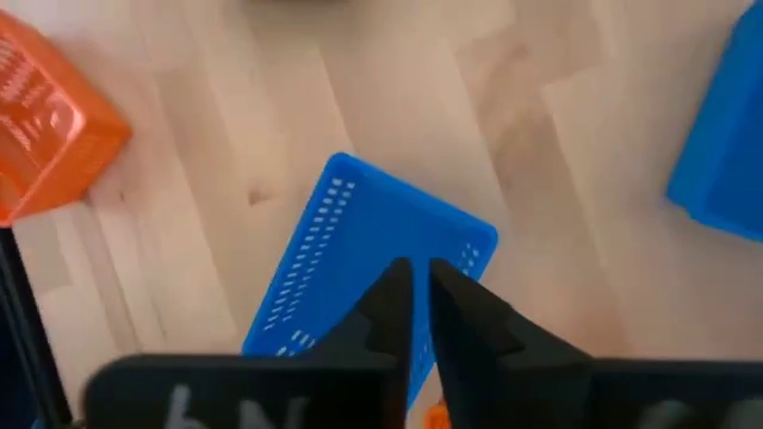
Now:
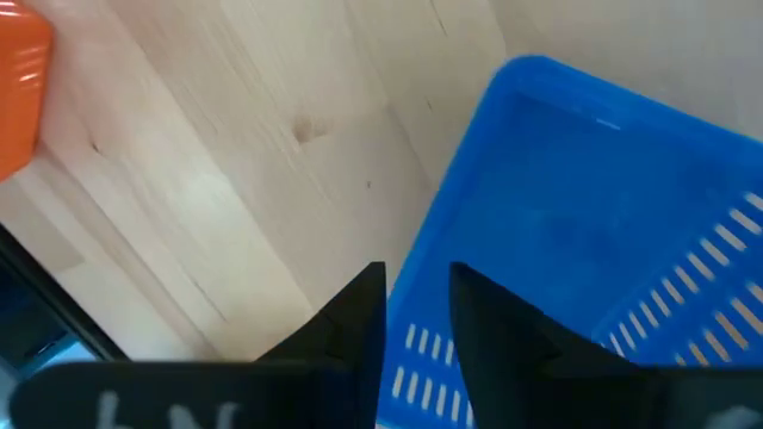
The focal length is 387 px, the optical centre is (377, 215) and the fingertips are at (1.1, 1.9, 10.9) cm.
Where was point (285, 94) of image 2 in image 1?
[246, 172]
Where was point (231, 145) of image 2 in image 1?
[210, 203]
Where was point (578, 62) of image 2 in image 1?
[384, 161]
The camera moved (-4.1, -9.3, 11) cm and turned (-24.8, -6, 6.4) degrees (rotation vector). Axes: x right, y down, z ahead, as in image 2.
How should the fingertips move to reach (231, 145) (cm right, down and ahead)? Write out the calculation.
Match in image 1: (210, 203)
Lens distortion: small
Without the rotation = (210, 203) rotated by (24.8, 6, -6.4) degrees = (232, 45)
Parallax in y = 45 − 145 = -100 px
Pixels from centre = 45 − 215 = -170 px
Depth = (focal length × move down − pixels from centre × move ahead) ÷ parallax = (387 × (-9.3) − (-170) × 11) ÷ (-100) = (-3599.1 − (-1870)) ÷ (-100) = -1729.1 ÷ (-100) = 17.3 cm
Right of the camera = (x − centre x) × depth ÷ focal length = (231 − 377) × 17.3 ÷ 387 = -6.5 cm
Down from the camera = (y − centre y) × depth ÷ focal length = (145 − 215) × 17.3 ÷ 387 = -3.1 cm
Offset = (right, down, depth) − fingertips = (-6.5, -3.1, 17.3) − (1.1, 1.9, 10.9) = (-7.6, -5.0, 6.4) cm
Is that point where the fingertips would close? no
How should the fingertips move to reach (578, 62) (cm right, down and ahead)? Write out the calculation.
Match in image 1: (384, 161)
Lens distortion: small
Without the rotation = (384, 161) rotated by (24.8, 6, -6.4) degrees = (412, -38)
Parallax in x = 412 − 578 = -166 px
Pixels from centre = 412 − 377 = 35 px
Depth = (focal length × move right − pixels from centre × move ahead) ÷ parallax = (387 × (-4.1) − 35 × 11) ÷ (-166) = (-1586.7 − 385) ÷ (-166) = -1971.7 ÷ (-166) = 11.9 cm
Right of the camera ≈ 6.3 cm
Down from the camera ≈ -4.8 cm
Offset = (right, down, depth) − fingertips = (6.3, -4.8, 11.9) − (1.1, 1.9, 10.9) = (5.2, -6.7, 1.0) cm
Is that point where the fingertips would close? no
